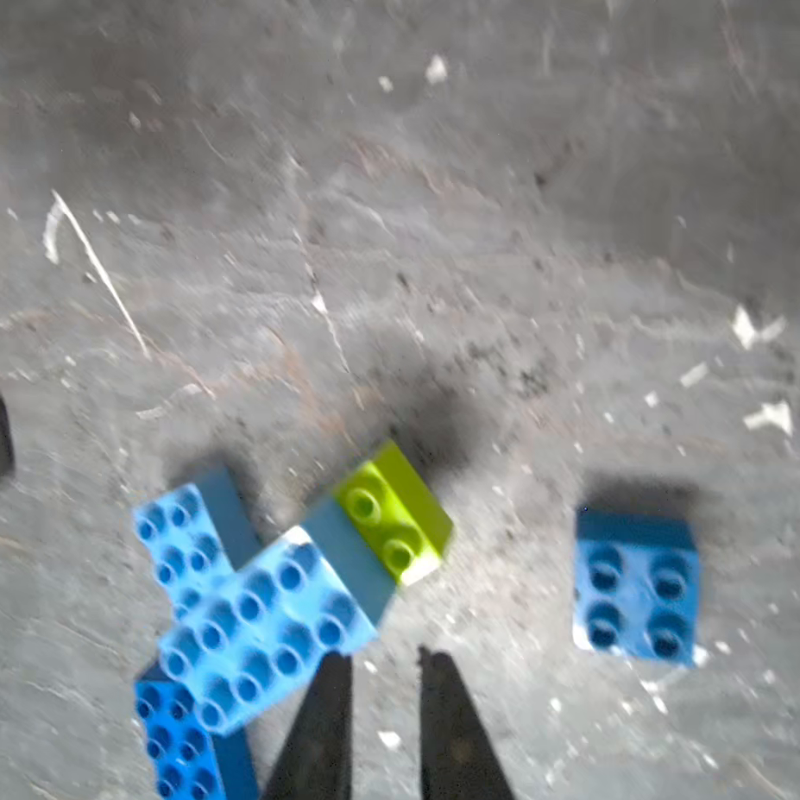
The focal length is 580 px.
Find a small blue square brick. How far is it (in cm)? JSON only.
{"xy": [195, 530], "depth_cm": 20.7}
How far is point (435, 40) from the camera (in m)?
0.17
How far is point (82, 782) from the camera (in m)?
0.28
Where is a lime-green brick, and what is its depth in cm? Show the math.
Location: (402, 523)
Opposite edges: (361, 467), (437, 568)
Apparent size = √((437 − 361)² + (568 − 467)²) = 126 px
Physical size ≈ 3.4 cm
Depth = focal length × physical size / apparent size = 580 × 3.4 / 126 = 15.7 cm
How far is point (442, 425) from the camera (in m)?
0.19
